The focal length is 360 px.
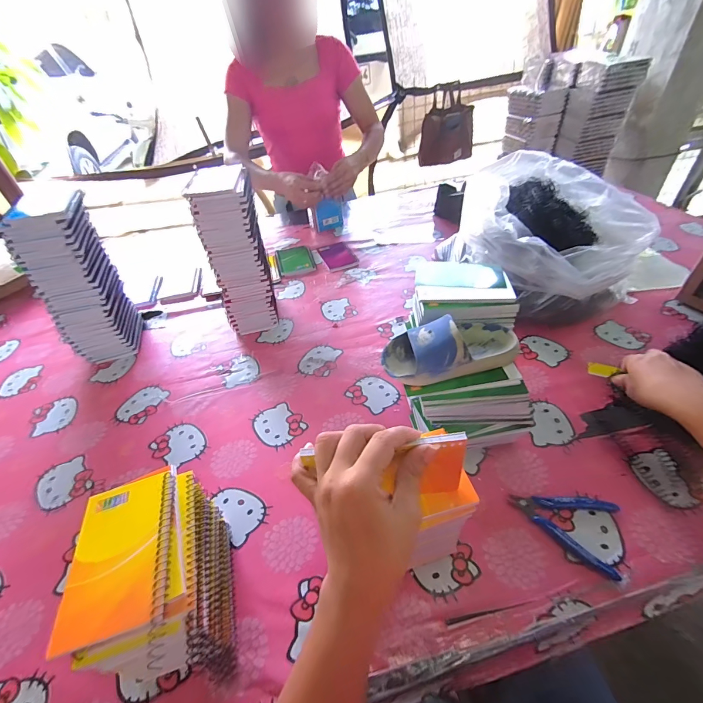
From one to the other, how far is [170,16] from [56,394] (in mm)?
1523

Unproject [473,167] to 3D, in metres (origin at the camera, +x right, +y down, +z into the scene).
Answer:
(0.613, -0.922, 1.787)

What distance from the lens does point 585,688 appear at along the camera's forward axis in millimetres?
497

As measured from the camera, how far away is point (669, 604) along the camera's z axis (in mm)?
417

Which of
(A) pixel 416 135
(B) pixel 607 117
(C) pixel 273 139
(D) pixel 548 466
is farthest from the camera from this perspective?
(A) pixel 416 135

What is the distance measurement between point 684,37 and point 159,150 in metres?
2.343

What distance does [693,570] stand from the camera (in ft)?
1.265

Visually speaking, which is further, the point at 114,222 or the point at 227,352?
the point at 114,222

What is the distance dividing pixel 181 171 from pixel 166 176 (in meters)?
0.080

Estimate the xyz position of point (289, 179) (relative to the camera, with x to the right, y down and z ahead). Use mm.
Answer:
(-173, -481, 999)

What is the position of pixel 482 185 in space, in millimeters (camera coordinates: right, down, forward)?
(266, -337, 725)

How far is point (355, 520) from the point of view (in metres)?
0.228

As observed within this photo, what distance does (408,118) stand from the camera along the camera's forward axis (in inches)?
67.57

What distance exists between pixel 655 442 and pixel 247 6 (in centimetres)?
125.9

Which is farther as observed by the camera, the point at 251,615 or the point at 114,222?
the point at 114,222

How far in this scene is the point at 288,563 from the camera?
1.383ft

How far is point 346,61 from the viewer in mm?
1108

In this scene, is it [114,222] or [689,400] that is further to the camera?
[114,222]

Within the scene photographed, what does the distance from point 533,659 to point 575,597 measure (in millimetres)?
92

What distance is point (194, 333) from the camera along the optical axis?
76.7 cm

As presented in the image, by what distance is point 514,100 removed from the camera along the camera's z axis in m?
1.042

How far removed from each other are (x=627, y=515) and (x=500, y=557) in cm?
16.8

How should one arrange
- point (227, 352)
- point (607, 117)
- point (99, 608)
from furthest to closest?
point (607, 117) > point (227, 352) > point (99, 608)
